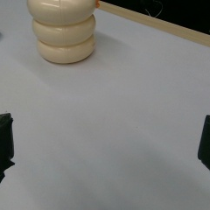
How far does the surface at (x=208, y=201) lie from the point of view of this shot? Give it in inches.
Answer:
7.0
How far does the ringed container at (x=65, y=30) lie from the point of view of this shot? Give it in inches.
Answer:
10.5
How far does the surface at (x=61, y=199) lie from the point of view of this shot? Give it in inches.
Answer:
6.7
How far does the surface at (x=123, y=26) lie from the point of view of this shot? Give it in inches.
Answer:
16.3
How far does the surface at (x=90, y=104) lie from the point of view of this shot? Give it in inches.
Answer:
10.0
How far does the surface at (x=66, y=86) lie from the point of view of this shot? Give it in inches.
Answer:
10.9
